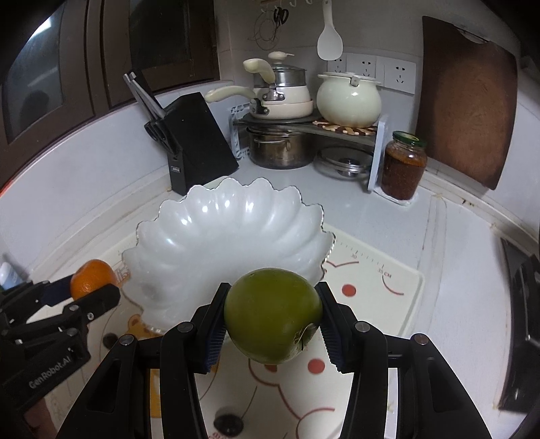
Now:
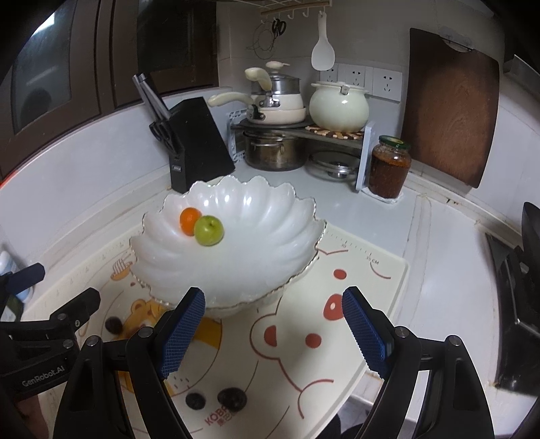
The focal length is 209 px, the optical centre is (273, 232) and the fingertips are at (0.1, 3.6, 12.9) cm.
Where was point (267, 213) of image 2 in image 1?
[270, 220]
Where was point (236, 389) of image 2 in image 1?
[232, 416]
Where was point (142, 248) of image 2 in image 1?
[136, 262]
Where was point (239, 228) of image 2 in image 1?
[240, 237]
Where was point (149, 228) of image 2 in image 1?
[143, 239]
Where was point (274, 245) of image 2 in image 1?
[278, 257]
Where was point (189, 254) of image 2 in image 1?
[187, 266]
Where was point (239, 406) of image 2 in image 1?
[235, 431]
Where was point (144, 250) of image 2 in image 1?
[137, 263]
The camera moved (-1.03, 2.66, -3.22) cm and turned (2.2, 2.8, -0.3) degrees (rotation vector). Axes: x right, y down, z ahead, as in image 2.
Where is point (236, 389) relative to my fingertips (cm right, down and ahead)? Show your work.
Same point in image 1: (232, 416)
Lens distortion: too large to triangulate
Depth ≈ 16.2 cm
Right of the camera ≈ -3.7 cm
Down from the camera ≈ 15.7 cm
From the fingertips = (right, down, depth) - fingertips = (-3.7, 15.7, 16.2) - (0.1, 3.6, 12.9) = (-3.8, 12.1, 3.3) cm
Between the fingers? no
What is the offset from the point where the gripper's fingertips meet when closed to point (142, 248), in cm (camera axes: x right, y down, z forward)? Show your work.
Same point in image 1: (136, 262)
Lens distortion: too large to triangulate
Depth ≈ 26.7 cm
Right of the camera ≈ -19.4 cm
Down from the camera ≈ 2.4 cm
From the fingertips = (right, down, depth) - fingertips = (-19.4, 2.4, 26.7) - (0.1, 3.6, 12.9) = (-19.5, -1.2, 13.8) cm
Between the fingers? no
